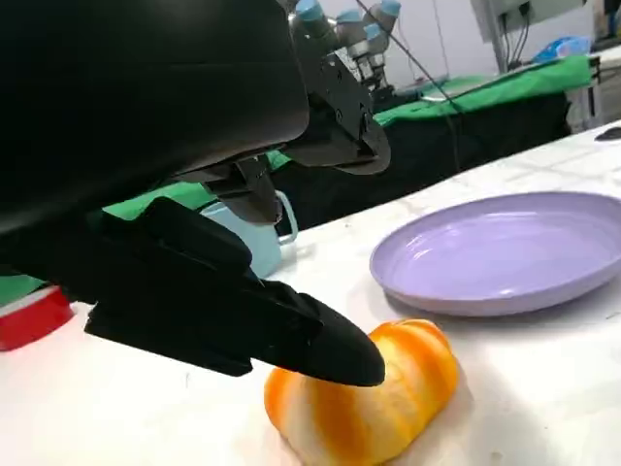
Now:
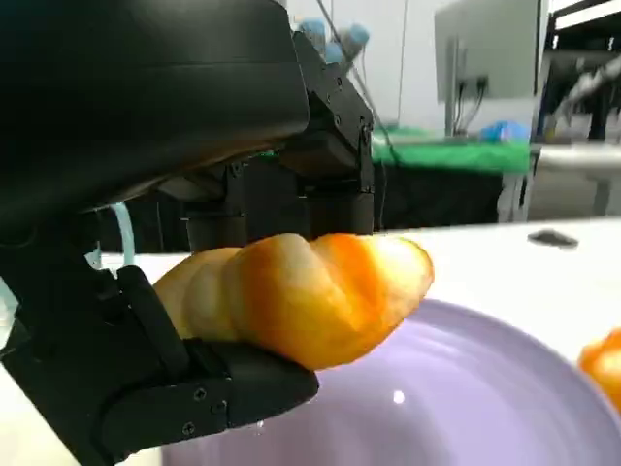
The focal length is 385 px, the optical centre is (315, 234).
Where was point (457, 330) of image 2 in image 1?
[536, 204]
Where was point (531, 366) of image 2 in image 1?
[591, 206]
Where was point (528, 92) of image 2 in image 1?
[577, 4]
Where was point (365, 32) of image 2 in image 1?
[394, 3]
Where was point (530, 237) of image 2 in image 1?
[597, 138]
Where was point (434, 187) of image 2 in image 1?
[499, 124]
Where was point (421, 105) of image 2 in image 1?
[467, 51]
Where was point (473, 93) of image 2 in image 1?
[519, 22]
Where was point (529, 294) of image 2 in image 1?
[596, 175]
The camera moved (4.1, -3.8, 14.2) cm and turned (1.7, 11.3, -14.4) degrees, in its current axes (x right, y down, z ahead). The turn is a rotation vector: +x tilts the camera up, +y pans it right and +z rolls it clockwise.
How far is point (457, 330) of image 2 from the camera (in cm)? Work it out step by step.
Same point in image 1: (536, 204)
Lens distortion: small
Corrected for the turn = (536, 204) rotated by (-1.7, -11.3, 14.4) degrees = (444, 260)
Shift in y = 260 - 330 = -70 px
Pixels from centre = 260 - 234 = 26 px
Depth = (focal length · move down - pixels from centre · move ahead) / shift = (385 · (-3.8) - 26 · 14.2) / (-70) = (-1463 - 369.2) / (-70) = -1832.2 / (-70) = 26.2 cm
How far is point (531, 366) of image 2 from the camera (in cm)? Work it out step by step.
Same point in image 1: (591, 206)
Lens distortion: small
Corrected for the turn = (591, 206) rotated by (-1.7, -11.3, 14.4) degrees = (487, 273)
Shift in y = 273 - 366 = -93 px
Pixels from centre = 273 - 234 = 39 px
Depth = (focal length · move down - pixels from centre · move ahead) / shift = (385 · (-3.8) - 39 · 14.2) / (-93) = (-1463 - 553.8) / (-93) = -2016.8 / (-93) = 21.7 cm
